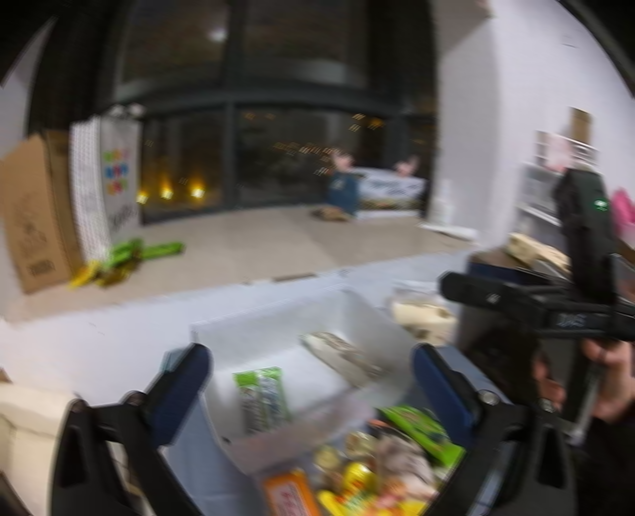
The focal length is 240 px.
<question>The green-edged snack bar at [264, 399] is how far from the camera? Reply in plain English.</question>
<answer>From the lens, the green-edged snack bar at [264, 399] is about 0.336 metres away.</answer>
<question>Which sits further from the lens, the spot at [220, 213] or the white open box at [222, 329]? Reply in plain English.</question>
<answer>Out of the white open box at [222, 329] and the spot at [220, 213], the one further from the camera is the spot at [220, 213].</answer>
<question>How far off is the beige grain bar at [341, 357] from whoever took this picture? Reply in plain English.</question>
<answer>The distance between the lens and the beige grain bar at [341, 357] is 0.388 metres.</answer>
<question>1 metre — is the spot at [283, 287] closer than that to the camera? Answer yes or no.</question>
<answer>yes</answer>
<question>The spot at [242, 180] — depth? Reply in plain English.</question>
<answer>Relative to the camera, the spot at [242, 180] sits at a depth of 0.843 metres.</answer>
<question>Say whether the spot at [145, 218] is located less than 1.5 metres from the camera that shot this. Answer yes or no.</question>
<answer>yes</answer>
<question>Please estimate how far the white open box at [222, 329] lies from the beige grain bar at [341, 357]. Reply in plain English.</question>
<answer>The estimated distance from the beige grain bar at [341, 357] to the white open box at [222, 329] is 0.198 metres.</answer>
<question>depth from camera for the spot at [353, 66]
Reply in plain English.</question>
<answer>The spot at [353, 66] has a depth from the camera of 0.752 metres.</answer>
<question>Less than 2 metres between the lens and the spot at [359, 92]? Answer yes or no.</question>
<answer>yes</answer>
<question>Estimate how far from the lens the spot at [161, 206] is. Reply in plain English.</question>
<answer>Looking through the camera, the spot at [161, 206] is about 0.768 metres away.</answer>
